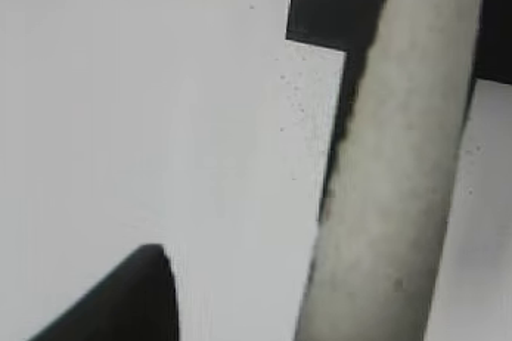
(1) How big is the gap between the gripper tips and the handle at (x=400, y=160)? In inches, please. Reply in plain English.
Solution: Measured at the fingertips, my distance to the handle at (x=400, y=160) is 1.5 inches.
